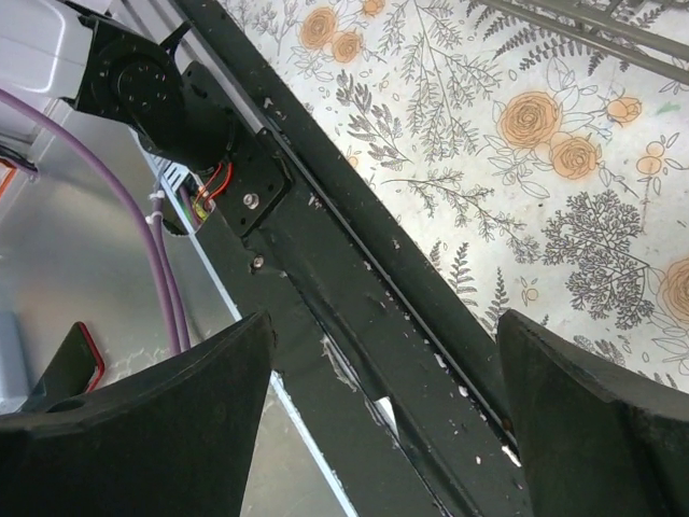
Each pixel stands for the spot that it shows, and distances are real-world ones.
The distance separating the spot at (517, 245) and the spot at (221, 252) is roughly 27 cm.
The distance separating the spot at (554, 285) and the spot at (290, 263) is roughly 21 cm.
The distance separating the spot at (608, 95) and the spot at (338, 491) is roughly 33 cm.
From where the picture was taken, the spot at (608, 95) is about 27 cm away.
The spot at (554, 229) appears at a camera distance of 28 cm.
